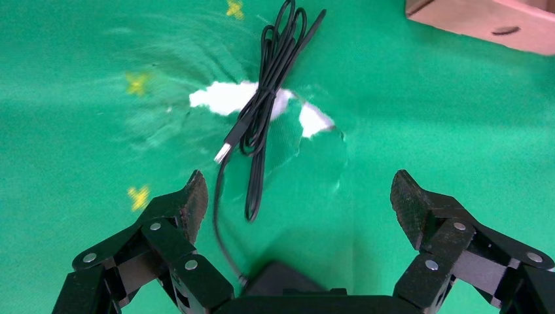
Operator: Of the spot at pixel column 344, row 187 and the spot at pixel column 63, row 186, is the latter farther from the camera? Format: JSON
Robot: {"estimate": false}
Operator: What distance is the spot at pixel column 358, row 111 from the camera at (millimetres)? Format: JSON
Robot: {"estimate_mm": 197}
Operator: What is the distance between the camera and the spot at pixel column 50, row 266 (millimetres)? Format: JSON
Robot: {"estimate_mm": 147}
